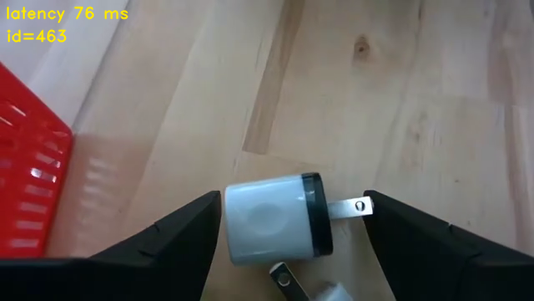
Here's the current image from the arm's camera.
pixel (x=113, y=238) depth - 0.12 metres
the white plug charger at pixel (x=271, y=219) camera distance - 0.09 metres
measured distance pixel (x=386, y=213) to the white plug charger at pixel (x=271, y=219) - 0.04 metres
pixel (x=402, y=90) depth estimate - 0.13 metres
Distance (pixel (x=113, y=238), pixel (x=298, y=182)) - 0.09 metres
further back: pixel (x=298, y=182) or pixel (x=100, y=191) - pixel (x=100, y=191)
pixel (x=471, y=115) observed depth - 0.12 metres
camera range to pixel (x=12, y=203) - 0.10 metres
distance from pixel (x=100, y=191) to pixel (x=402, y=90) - 0.15 metres
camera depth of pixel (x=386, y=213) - 0.09 metres
